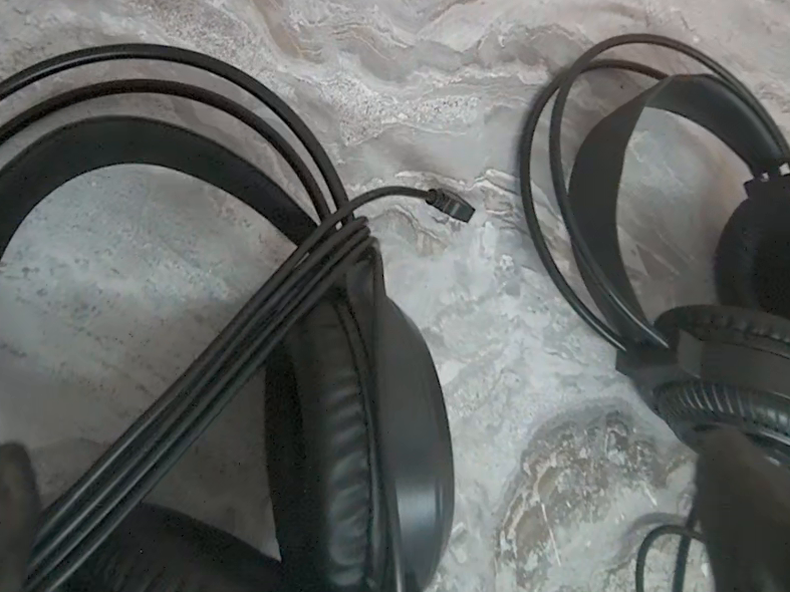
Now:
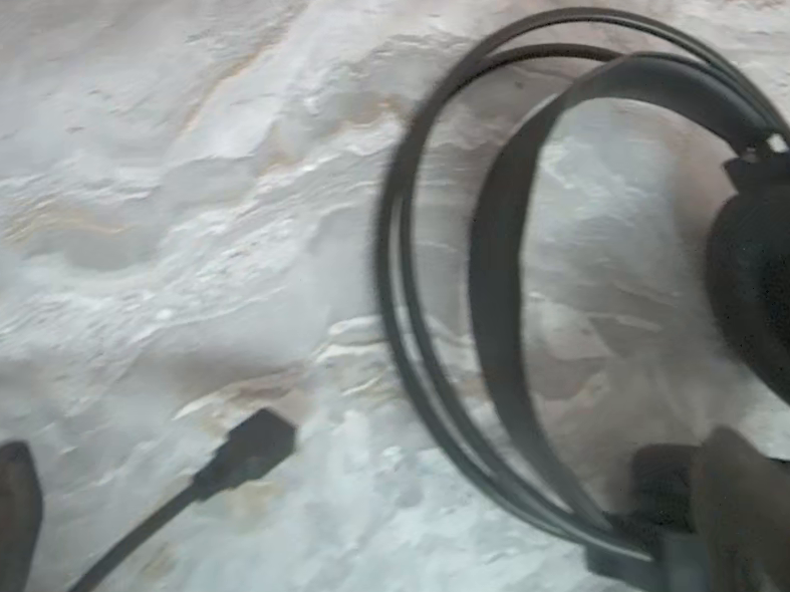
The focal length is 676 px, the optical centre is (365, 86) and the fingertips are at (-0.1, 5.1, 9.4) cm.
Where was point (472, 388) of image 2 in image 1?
[559, 247]
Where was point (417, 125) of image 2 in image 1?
[558, 80]
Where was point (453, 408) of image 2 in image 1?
[551, 249]
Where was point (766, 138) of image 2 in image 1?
[778, 166]
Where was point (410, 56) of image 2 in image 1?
[561, 39]
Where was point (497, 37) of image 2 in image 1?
[619, 41]
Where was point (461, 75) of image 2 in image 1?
[590, 61]
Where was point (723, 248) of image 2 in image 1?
[733, 231]
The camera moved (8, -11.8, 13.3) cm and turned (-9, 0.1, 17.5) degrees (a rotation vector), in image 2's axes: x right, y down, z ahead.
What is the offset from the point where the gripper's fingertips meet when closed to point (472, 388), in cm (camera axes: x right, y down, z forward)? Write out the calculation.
Same point in image 1: (559, 247)
Lens distortion: small
Without the rotation = (559, 247) rotated by (9, -0.1, -17.5) degrees = (577, 76)
Shift in y = 76 − 388 = -312 px
Pixels from centre = 76 − 86 = -10 px
Depth = (focal length × move down − pixels from centre × move ahead) ÷ shift = (676 × (-11.8) − (-10) × 13.3) ÷ (-312) = (-7976.8 − (-133)) ÷ (-312) = -7843.8 ÷ (-312) = 25.1 cm
Right of the camera ≈ 4.0 cm
Down from the camera ≈ 10.5 cm
Offset = (right, down, depth) − fingertips = (4.0, 10.5, 25.1) − (-0.1, 5.1, 9.4) = (4.1, 5.4, 15.7) cm
Would closing now pinch that exact spot? no
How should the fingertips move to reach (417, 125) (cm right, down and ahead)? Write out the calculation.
Same point in image 1: (558, 80)
Lens distortion: small
Without the rotation = (558, 80) rotated by (9, -0.1, -17.5) degrees = (533, -85)
Shift in y = -85 − 125 = -210 px
Pixels from centre = -85 − 86 = -171 px
Depth = (focal length × move down − pixels from centre × move ahead) ÷ shift = (676 × (-11.8) − (-171) × 13.3) ÷ (-210) = (-7976.8 − (-2274.3)) ÷ (-210) = -5702.5 ÷ (-210) = 27.2 cm
Right of the camera = (x − centre x) × depth ÷ focal length = (417 − 365) × 27.2 ÷ 676 = 2.1 cm
Down from the camera = (y − centre y) × depth ÷ focal length = (125 − 86) × 27.2 ÷ 676 = 1.6 cm
Offset = (right, down, depth) − fingertips = (2.1, 1.6, 27.2) − (-0.1, 5.1, 9.4) = (2.2, -3.5, 17.8) cm
Would closing now pinch that exact spot? no
